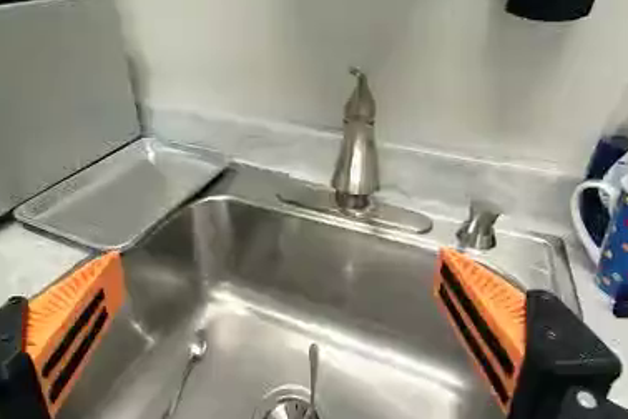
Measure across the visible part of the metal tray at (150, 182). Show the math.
Actual size ≈ 31.0 cm
Opposite edges: (56, 236), (202, 153)
Apparent size = √((202 - 56)² + (236 - 153)²) = 168 px
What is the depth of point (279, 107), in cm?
74.5
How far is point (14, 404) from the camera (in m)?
0.11
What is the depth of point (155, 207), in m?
0.66
